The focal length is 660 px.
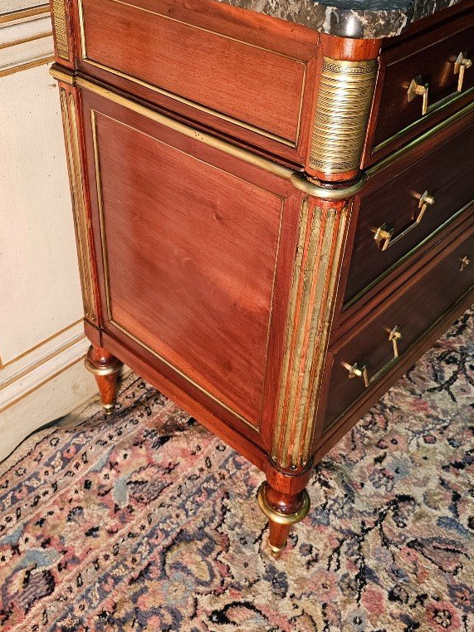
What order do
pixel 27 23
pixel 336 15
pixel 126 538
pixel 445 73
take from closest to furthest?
pixel 336 15 → pixel 445 73 → pixel 27 23 → pixel 126 538

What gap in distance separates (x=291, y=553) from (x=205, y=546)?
198 mm

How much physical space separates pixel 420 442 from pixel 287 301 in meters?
0.91

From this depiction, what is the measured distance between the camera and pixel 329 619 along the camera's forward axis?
4.84ft

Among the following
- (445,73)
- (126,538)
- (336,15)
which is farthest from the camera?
(126,538)

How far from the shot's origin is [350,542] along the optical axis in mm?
1619

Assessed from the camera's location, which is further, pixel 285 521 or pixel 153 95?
pixel 285 521

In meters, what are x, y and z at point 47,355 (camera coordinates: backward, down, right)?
(-1.74, 0.10, -0.50)

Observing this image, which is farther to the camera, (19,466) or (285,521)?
(19,466)

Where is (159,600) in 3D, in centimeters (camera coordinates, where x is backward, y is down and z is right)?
(-149, 60, -17)

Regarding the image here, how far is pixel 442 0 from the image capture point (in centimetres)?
87

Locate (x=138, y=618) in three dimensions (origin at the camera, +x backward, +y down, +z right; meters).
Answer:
(-1.46, 0.63, -0.21)

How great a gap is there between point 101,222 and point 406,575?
3.40 feet

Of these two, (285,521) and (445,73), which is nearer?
(445,73)

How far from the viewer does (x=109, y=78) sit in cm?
120

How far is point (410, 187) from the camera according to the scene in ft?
3.89

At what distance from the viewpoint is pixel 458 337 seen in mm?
2200

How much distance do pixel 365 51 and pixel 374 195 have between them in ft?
0.97

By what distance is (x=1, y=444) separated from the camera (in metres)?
1.72

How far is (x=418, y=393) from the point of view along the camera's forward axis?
2.00 metres

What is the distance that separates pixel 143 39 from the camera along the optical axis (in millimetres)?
1085

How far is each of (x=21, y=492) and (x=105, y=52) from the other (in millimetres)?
1080

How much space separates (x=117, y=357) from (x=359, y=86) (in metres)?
1.03
